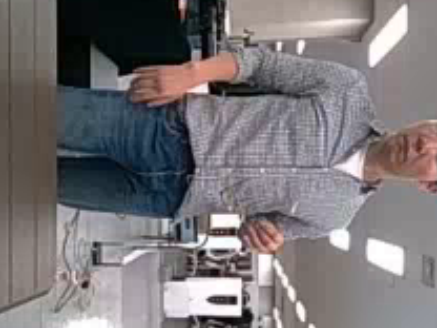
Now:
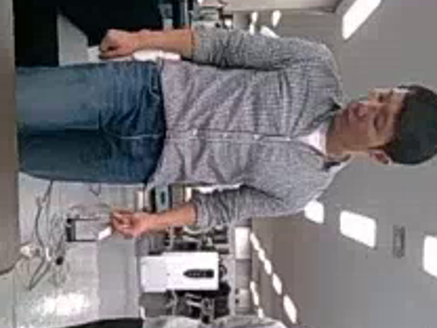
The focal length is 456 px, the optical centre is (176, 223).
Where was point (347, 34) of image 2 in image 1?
[373, 62]
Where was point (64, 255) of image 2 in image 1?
[89, 279]
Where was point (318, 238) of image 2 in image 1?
[344, 266]
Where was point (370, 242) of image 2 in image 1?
[399, 271]
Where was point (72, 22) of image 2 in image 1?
[103, 52]
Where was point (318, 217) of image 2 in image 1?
[344, 245]
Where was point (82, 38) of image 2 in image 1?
[114, 68]
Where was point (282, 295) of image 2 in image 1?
[306, 323]
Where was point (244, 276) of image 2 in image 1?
[267, 303]
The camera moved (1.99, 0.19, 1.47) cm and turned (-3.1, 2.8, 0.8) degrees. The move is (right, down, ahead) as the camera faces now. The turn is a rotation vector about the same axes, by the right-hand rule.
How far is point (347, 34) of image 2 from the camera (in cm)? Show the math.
Match in image 1: (373, 62)
Lens distortion: small
With the camera's turn undone = (373, 62) rotated by (3.1, -2.8, -0.8) degrees = (348, 35)
Parallax in x = 348 - 347 = 1 px, too small to triangulate
Depth ≈ 469.8 cm
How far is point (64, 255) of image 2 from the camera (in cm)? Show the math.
Match in image 1: (89, 279)
Lens distortion: small
With the camera's turn undone = (89, 279) rotated by (3.1, -2.8, -0.8) degrees = (67, 256)
Parallax in x = 67 - 64 = 3 px, too small to triangulate
Depth ≈ 304.5 cm
